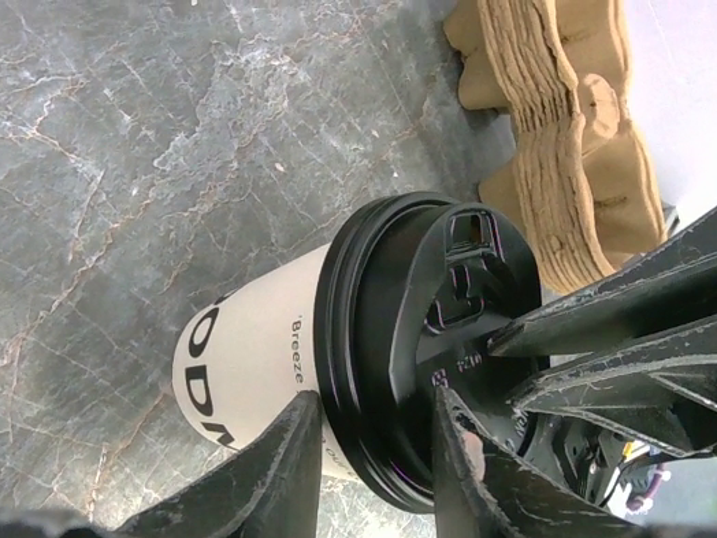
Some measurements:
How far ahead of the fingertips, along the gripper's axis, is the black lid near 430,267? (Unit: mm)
22
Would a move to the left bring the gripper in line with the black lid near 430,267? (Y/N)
N
